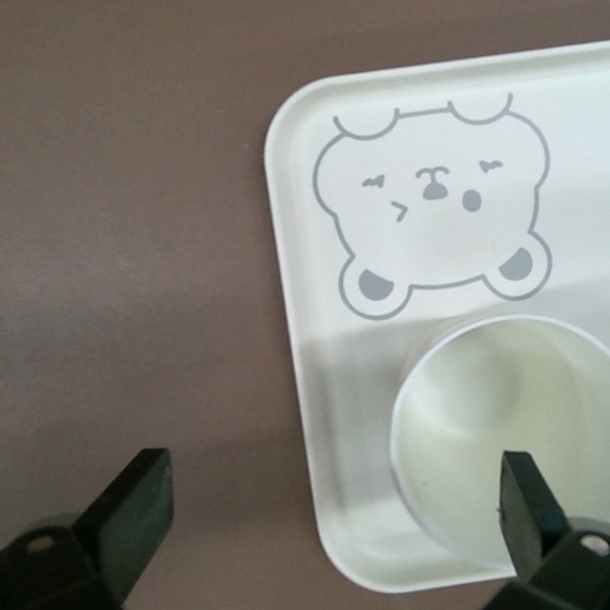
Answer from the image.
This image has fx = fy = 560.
Relative to my fingertips, how far to the side is the cup at (x=518, y=382)? [mm] Format: JSON Positive means left.
Answer:
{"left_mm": -75}
From the gripper's perspective, how far above or below its aim is the cup at (x=518, y=382)? [mm] Format: JSON Positive means down.
Answer:
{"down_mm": -5}
